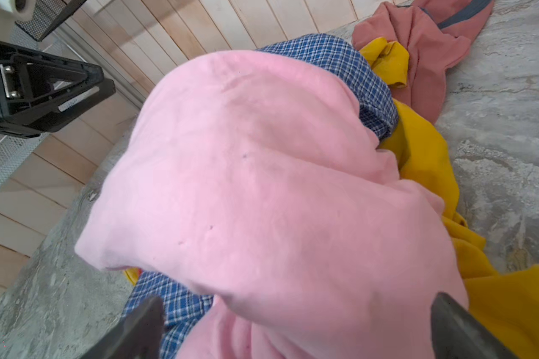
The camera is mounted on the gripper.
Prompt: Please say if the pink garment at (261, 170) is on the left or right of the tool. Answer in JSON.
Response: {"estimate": "left"}

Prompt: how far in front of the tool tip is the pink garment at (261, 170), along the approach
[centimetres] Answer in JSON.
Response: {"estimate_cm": 3.2}

